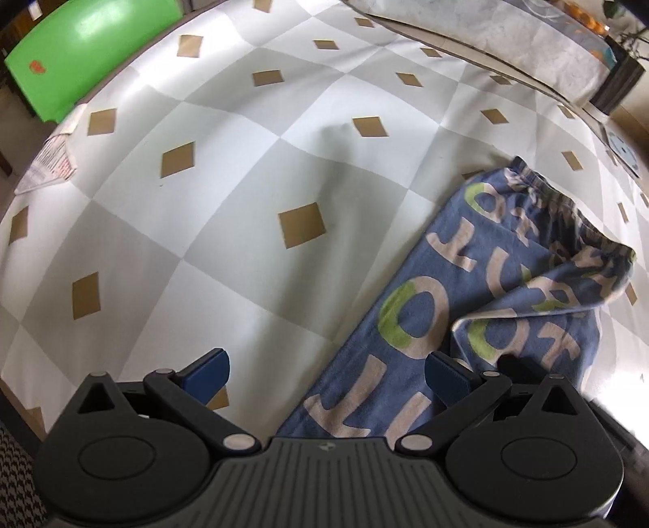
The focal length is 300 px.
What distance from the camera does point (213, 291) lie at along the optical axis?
271 millimetres

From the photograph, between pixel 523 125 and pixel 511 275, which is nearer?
pixel 511 275

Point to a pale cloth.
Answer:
[486, 29]

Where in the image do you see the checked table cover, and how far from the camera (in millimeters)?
(243, 171), 313 millimeters

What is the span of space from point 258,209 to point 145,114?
248mm

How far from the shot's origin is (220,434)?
0.063 meters

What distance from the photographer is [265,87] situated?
0.354 metres

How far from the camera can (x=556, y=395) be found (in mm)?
73

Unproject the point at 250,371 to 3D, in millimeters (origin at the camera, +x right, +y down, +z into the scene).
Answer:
(-67, 79, 254)

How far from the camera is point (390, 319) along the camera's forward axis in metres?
0.250

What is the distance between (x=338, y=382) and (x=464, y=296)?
136 millimetres

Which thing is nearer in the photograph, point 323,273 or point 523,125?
point 323,273

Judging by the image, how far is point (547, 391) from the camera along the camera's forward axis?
72 mm

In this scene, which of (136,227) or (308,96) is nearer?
(136,227)

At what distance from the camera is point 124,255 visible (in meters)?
0.267

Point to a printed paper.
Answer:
[50,162]

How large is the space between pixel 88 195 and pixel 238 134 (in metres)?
0.209

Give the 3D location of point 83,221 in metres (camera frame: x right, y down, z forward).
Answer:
(-0.293, -0.072, 0.272)

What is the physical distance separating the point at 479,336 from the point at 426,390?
6.9 cm

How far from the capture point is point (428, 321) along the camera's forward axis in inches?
9.80
